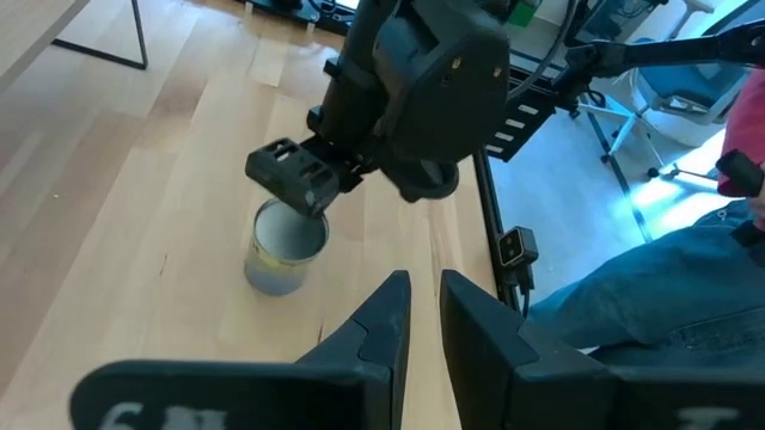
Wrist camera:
Question: Please say if the can at column 291, row 234 is on the left or right of the tool.
Answer: left

Question: What's the remaining forward stroke to the can at column 291, row 234? Answer in cm. Roughly is fine.
Answer: 23 centimetres

